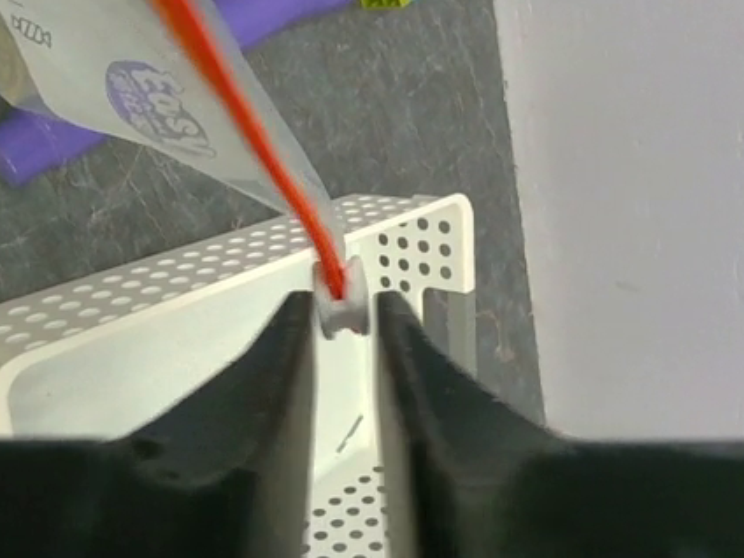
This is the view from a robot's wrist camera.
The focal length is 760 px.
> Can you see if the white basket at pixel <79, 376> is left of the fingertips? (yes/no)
Yes.
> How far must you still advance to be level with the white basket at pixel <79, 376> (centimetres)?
Around 8.8 cm forward.
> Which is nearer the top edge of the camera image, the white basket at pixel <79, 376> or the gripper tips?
The gripper tips are closer to the top edge than the white basket at pixel <79, 376>.
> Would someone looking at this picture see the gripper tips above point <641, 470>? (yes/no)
Yes.
